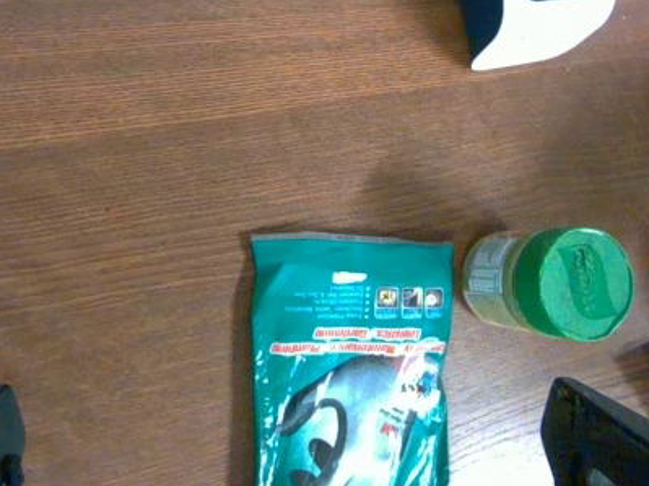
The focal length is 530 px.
**To make the packet at (352, 295)'s bounding box enclose the green-lidded jar at (547, 280) as well, do you extend it on the right or left side?**
right

**Which direction, right or left from the camera's perspective, does the green-lidded jar at (547, 280) travel if someone pushes it directly toward the packet at (352, 295)?**
left

